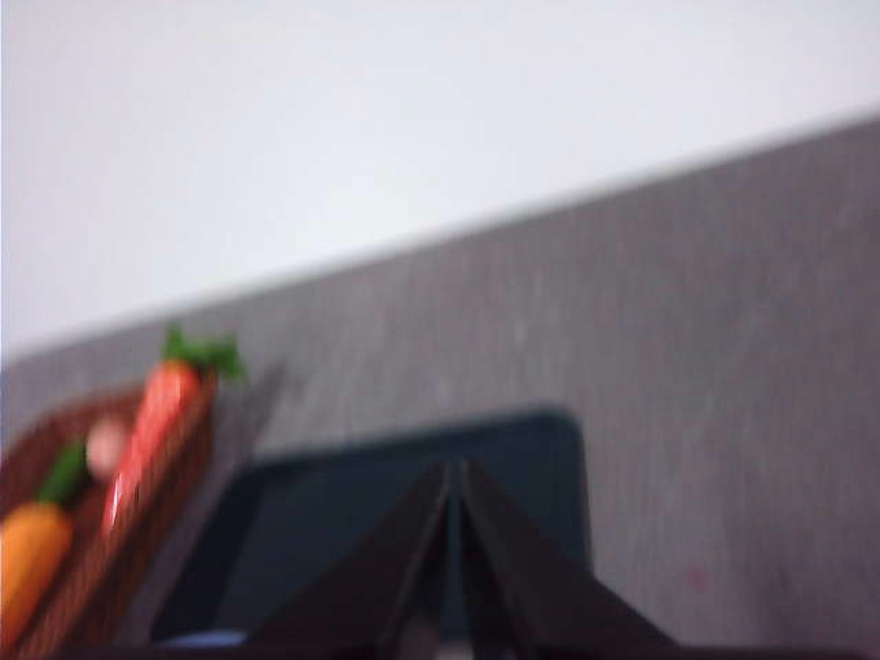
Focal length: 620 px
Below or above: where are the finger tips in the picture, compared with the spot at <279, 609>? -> Above.
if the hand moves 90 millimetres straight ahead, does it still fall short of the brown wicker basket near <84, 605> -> Yes.
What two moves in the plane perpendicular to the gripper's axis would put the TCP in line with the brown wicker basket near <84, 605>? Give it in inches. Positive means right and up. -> (-8.2, -8.0)
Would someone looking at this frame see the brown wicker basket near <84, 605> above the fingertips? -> No.
